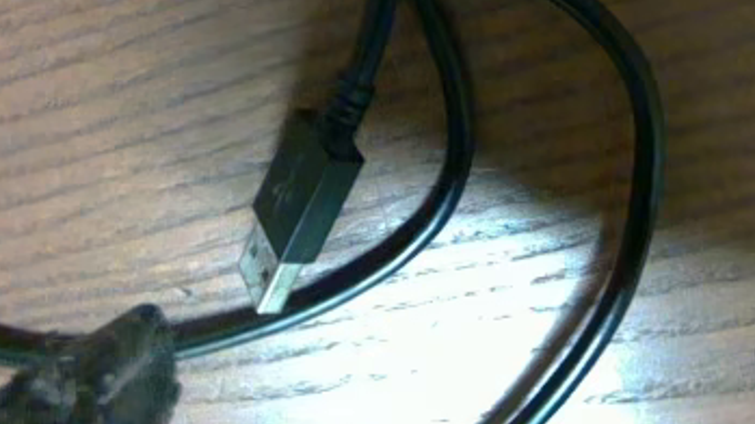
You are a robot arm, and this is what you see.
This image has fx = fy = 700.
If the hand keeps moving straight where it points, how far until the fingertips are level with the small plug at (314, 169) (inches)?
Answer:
~0.9 in.
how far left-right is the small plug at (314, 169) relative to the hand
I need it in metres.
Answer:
0.021 m left.
